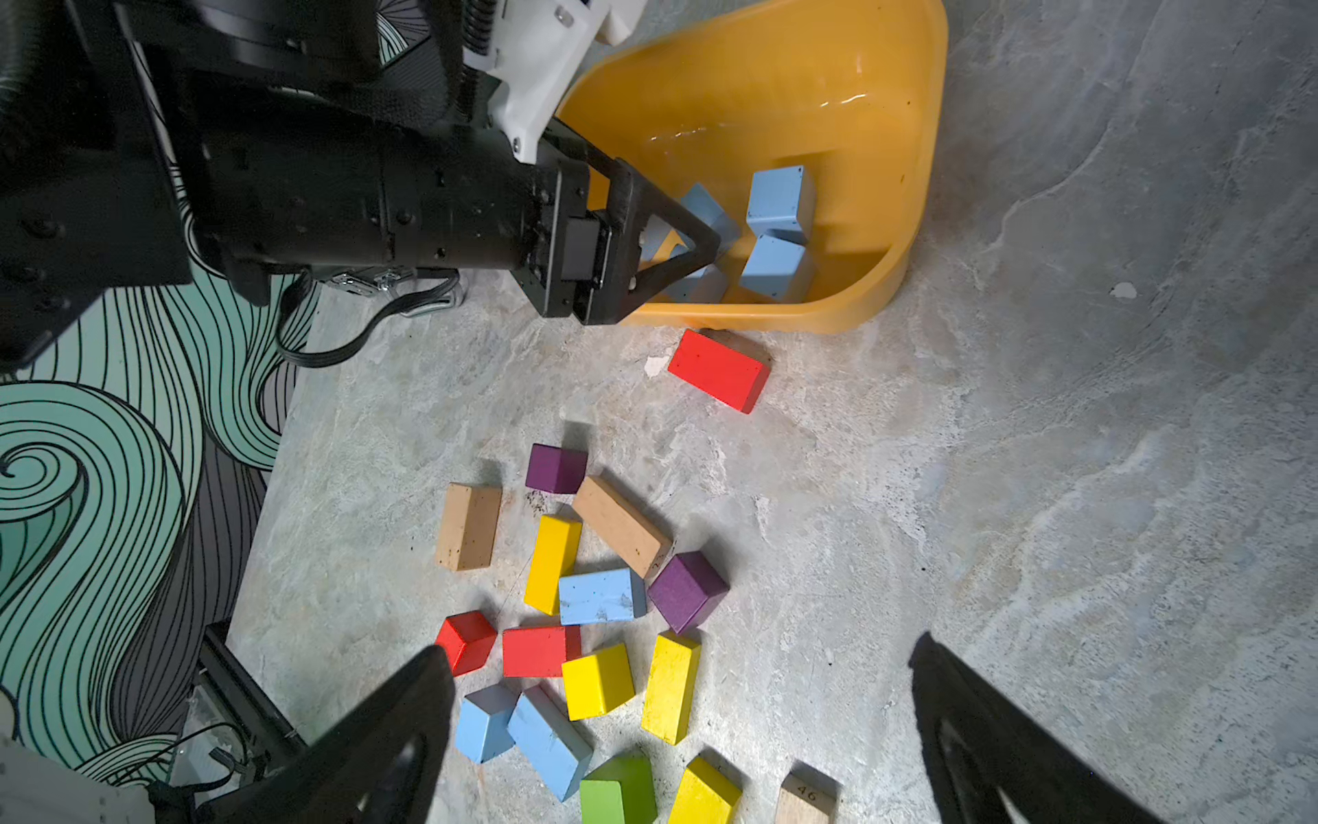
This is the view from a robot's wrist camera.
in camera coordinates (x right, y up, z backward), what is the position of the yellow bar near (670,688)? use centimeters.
(0.0, -15.1, -26.7)
